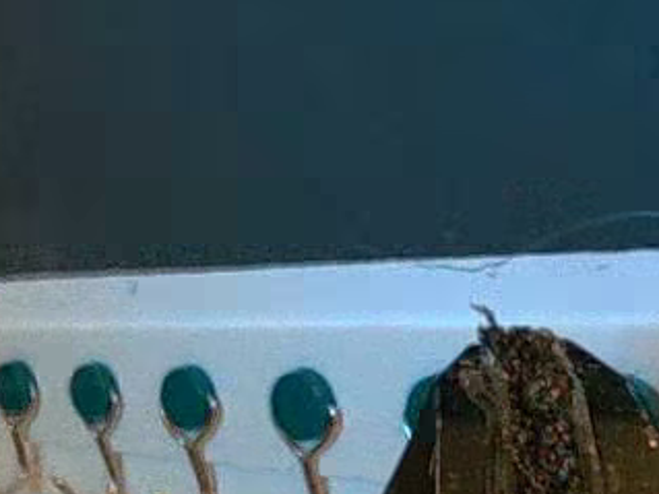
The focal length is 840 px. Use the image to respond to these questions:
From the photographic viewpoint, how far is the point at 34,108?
266 mm

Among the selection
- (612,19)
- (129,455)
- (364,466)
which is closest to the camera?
(612,19)

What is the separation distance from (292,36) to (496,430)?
14.3 centimetres

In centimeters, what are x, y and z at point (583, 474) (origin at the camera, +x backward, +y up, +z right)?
(-7.7, -2.2, 2.4)

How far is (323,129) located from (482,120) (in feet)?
0.139

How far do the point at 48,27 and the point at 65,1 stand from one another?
0.011 m

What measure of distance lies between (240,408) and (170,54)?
96 mm

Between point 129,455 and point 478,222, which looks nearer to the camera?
point 478,222

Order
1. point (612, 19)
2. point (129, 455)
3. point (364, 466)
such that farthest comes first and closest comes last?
point (129, 455) > point (364, 466) > point (612, 19)

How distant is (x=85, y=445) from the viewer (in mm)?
256

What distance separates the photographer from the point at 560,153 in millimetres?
161

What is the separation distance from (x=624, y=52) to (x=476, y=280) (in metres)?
0.054

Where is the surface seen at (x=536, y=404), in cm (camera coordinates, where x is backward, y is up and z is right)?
(-8.6, -1.7, 2.2)

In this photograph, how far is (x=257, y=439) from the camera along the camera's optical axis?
21.9 centimetres

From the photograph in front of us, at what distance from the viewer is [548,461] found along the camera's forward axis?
7.8cm

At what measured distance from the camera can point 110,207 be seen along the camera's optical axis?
24.3 centimetres

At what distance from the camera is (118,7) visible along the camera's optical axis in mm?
242

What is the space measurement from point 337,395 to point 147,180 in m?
0.081

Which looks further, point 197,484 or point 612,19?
point 197,484

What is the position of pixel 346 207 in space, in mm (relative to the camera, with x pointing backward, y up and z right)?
(-195, 9, 4)

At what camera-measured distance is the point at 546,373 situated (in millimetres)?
91

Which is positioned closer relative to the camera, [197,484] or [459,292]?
[459,292]

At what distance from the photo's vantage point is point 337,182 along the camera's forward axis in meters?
0.196
